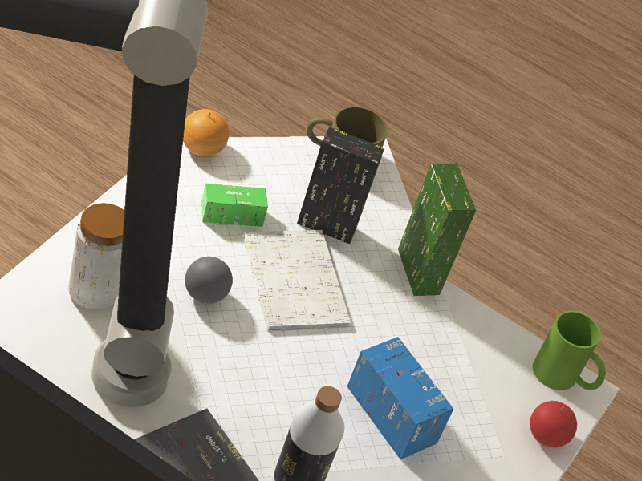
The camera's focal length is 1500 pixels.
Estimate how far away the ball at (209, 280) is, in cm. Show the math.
Physical span ≈ 6.5 cm
Edge pixels: (184, 280), (232, 280)
Span in pixels = 232 − 184 = 48 px
Depth = focal length × physical span ÷ span in pixels = 1500 × 6.5 ÷ 48 = 203.1 cm
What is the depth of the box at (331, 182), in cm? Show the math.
Physical span ≈ 8.6 cm
Edge pixels: (311, 175), (367, 195)
Span in pixels = √((367 − 311)² + (195 − 175)²) = 59 px
Depth = focal length × physical span ÷ span in pixels = 1500 × 8.6 ÷ 59 = 218.6 cm
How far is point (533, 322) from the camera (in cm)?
348.9
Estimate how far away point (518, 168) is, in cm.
384.3
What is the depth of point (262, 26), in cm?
400.2
